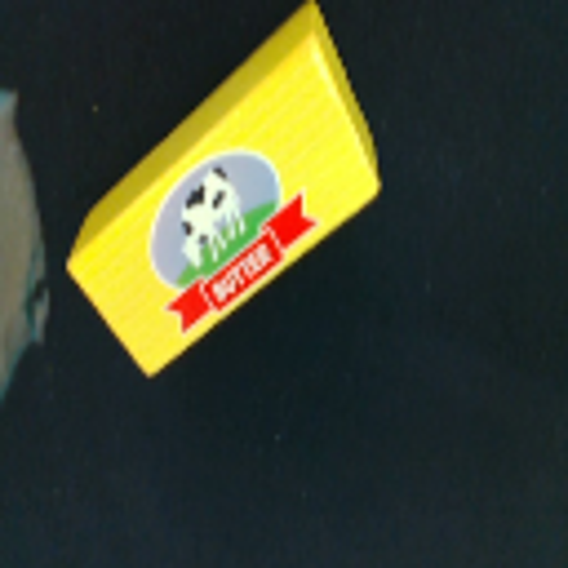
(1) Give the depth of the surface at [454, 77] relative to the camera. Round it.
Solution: Close to 13 cm.
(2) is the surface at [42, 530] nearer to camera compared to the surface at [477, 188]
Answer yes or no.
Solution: No
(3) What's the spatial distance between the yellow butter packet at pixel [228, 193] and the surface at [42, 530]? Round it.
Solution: About 14 cm.
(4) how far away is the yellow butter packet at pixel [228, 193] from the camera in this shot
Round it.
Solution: Looks like 13 cm.
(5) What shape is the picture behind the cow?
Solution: An oval
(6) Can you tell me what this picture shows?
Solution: A yellow block of butter with a cow picture and a red banner is seen against a dark background, with part of a greyish-brown object at the left edge.
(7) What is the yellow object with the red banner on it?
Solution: It is a block-shaped packet labelled as butter.
